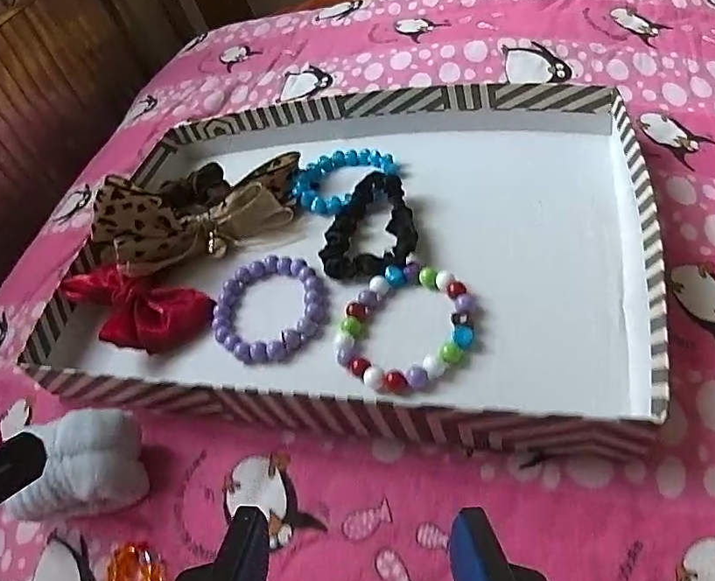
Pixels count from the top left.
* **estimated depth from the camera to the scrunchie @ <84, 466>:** 20.9 cm
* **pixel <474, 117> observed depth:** 33.8 cm
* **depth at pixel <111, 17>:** 63.5 cm
